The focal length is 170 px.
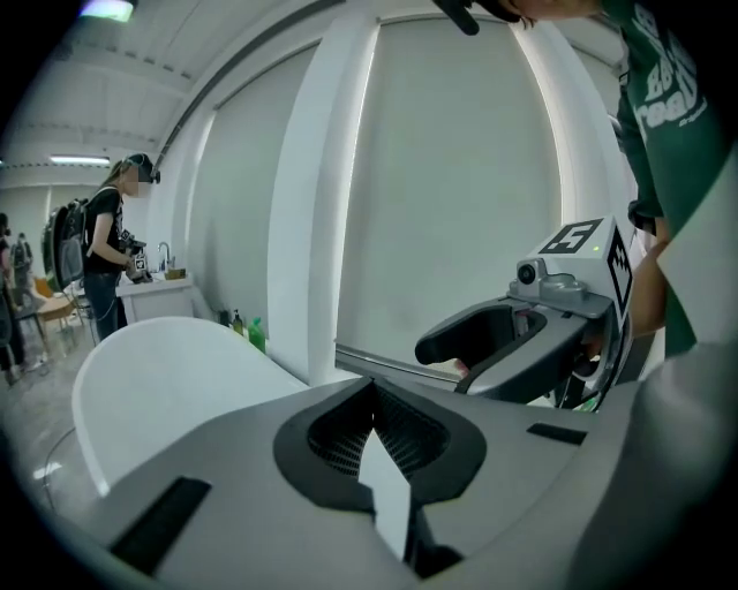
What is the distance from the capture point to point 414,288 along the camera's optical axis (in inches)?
22.67

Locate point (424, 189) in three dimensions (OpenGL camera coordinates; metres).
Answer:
(0.178, 0.360, -0.516)

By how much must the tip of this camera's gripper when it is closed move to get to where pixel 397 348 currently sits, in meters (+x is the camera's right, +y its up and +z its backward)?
(0.088, -0.142, -0.520)

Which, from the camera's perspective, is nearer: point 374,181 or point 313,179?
point 313,179

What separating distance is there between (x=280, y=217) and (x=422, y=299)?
56.2 cm

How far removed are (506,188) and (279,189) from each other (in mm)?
771

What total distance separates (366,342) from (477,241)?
0.54 m

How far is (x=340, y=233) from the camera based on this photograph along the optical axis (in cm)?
60.9

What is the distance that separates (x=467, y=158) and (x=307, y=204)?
0.56m

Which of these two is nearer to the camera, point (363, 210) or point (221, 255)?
point (363, 210)

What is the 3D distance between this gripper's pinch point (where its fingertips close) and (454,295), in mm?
501

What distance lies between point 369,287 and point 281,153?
0.61m

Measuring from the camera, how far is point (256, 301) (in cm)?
82.8

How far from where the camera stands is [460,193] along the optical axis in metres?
0.48

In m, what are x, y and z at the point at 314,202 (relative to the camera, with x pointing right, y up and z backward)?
(-0.177, 0.292, -0.484)

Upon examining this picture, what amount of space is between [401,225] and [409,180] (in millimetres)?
165

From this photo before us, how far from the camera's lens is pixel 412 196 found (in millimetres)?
533

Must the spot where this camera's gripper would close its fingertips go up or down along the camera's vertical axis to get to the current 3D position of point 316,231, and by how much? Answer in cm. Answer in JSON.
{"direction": "up", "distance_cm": 25.7}

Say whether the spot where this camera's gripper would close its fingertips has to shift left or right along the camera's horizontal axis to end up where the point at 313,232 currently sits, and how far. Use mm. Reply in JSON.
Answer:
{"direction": "left", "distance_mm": 187}

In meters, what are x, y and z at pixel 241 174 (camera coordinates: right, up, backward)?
(-0.795, 0.749, -0.786)

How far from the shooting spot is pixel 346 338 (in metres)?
0.69

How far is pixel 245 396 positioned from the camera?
0.56 meters

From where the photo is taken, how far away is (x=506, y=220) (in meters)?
0.45

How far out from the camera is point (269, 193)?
728 millimetres
